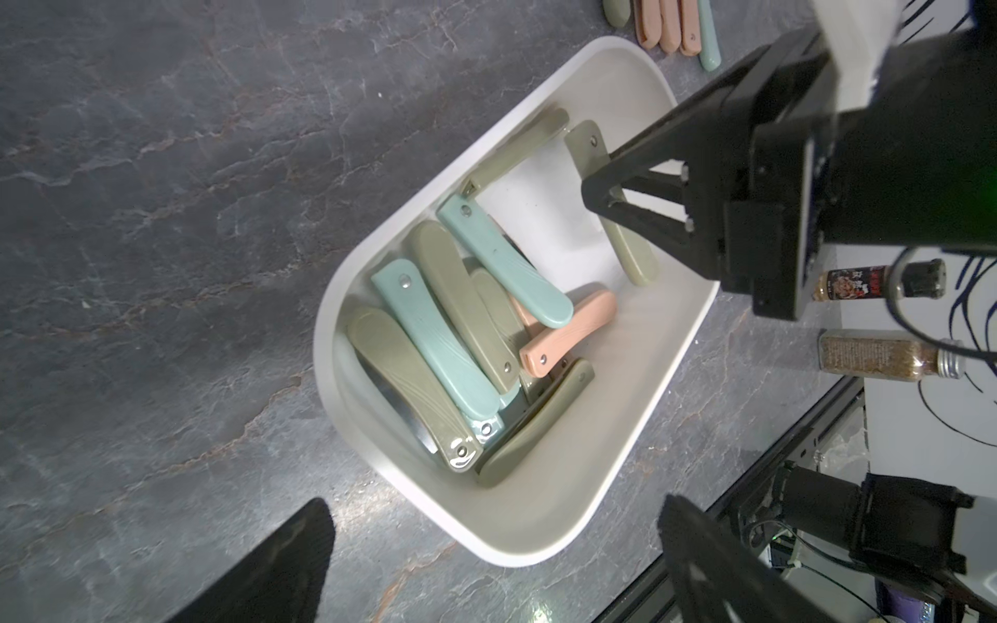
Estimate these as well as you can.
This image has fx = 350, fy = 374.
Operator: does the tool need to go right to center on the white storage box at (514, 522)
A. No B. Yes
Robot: B
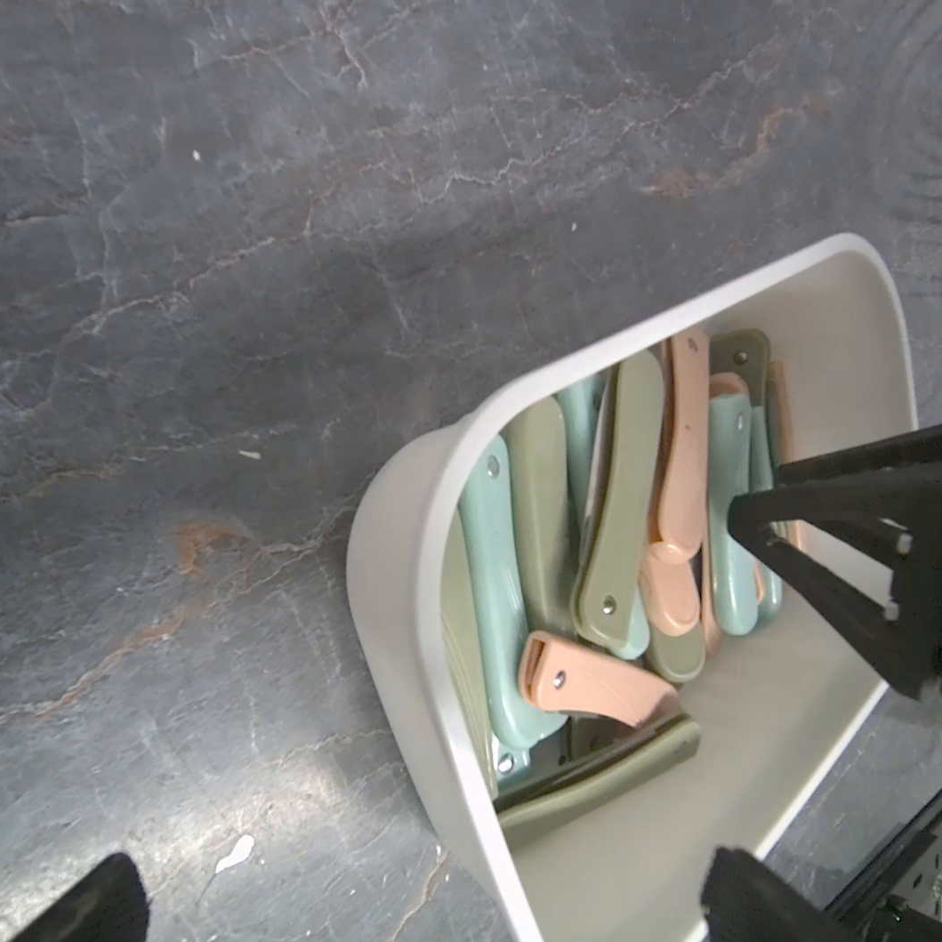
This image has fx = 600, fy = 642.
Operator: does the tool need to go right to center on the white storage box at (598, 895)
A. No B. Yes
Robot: B
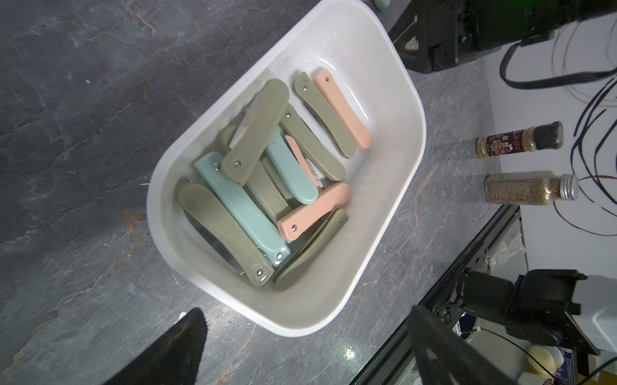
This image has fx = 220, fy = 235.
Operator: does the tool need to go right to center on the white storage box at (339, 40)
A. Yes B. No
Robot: A
